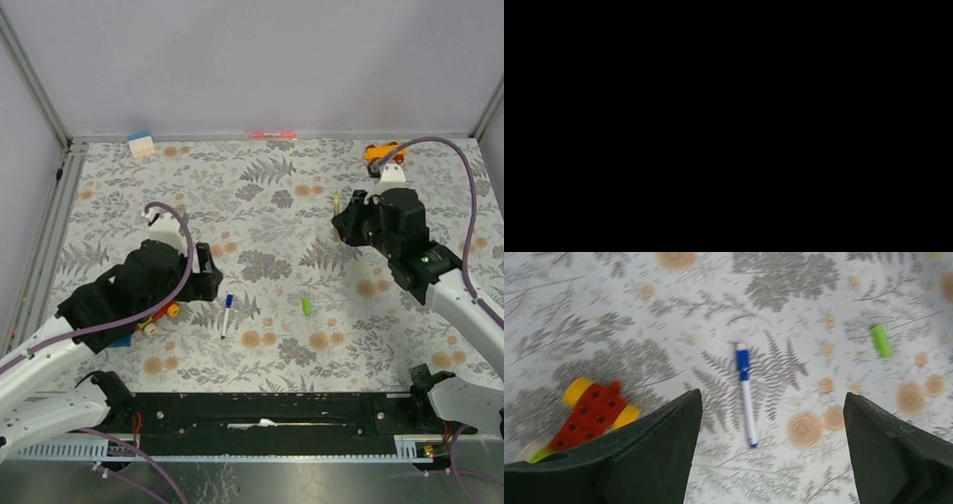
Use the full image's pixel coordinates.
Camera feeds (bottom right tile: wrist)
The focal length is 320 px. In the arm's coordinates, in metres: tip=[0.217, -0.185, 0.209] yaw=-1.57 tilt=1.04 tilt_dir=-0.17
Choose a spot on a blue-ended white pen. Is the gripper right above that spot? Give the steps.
Blue-ended white pen: pixel (746, 395)
Going straight down, the gripper lands at: (720, 405)
Gap right in the picture: about 0.027 m
Gap up in the picture: about 0.010 m
Picture right, in the arm's axes = (cos(yaw), sin(yaw)) = (cos(-1.57), sin(-1.57)) = (0.001, -1.000)
Picture up, in the arm's axes = (-sin(yaw), cos(yaw)) = (1.000, 0.001)
Move = gap right * picture right + gap up * picture up = 0.027 * (0.001, -1.000) + 0.010 * (1.000, 0.001) = (0.010, -0.027) m
Goal = tip + move = (0.217, -0.185) + (0.010, -0.027) = (0.227, -0.212) m
Distance to move = sqrt(0.010^2 + (-0.027)^2) = 0.029 m
Lined up (within 0.02 m)? 0.029 >= 0.02, so no
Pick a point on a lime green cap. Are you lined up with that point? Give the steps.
Lime green cap: pixel (880, 340)
Going straight down, the gripper lands at: (720, 405)
Gap right in the picture: about 0.191 m
Gap up in the picture: about 0.080 m
Picture right, in the arm's axes = (cos(yaw), sin(yaw)) = (cos(-1.57), sin(-1.57)) = (0.001, -1.000)
Picture up, in the arm's axes = (-sin(yaw), cos(yaw)) = (1.000, 0.001)
Move = gap right * picture right + gap up * picture up = 0.191 * (0.001, -1.000) + 0.080 * (1.000, 0.001) = (0.080, -0.191) m
Goal = tip + move = (0.217, -0.185) + (0.080, -0.191) = (0.297, -0.376) m
Distance to move = sqrt(0.080^2 + (-0.191)^2) = 0.207 m
Lined up (within 0.02 m)? 0.207 >= 0.02, so no
